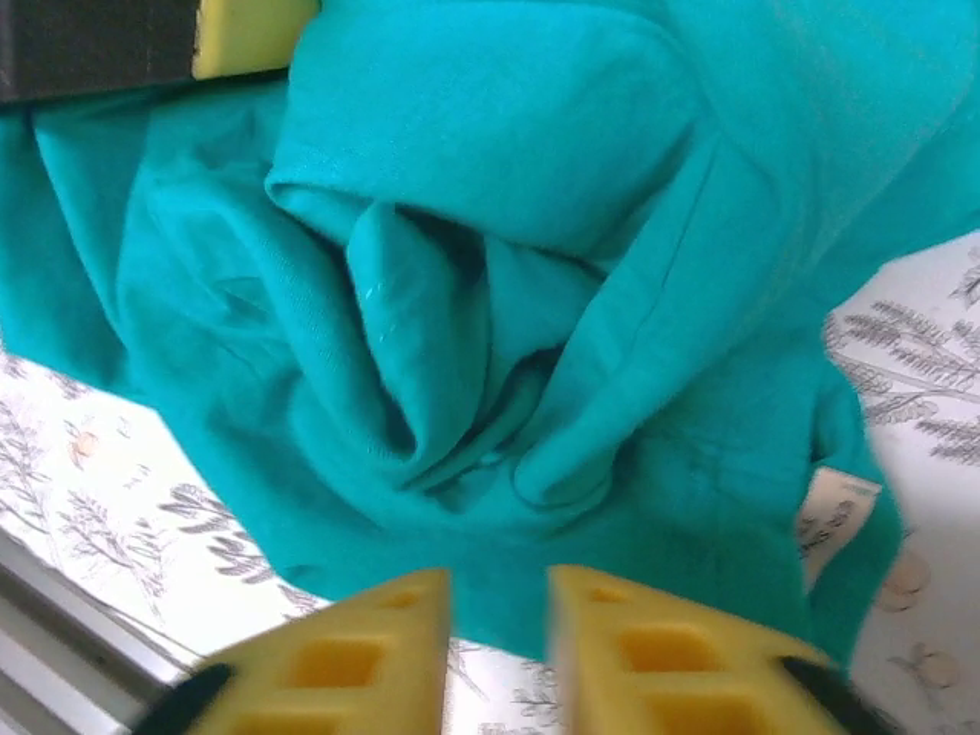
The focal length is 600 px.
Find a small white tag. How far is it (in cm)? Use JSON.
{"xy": [838, 504], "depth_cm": 13.2}
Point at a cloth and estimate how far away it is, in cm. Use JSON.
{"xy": [467, 294], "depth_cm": 11.8}
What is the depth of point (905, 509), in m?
0.138
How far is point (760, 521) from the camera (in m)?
0.132
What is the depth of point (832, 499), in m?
0.132
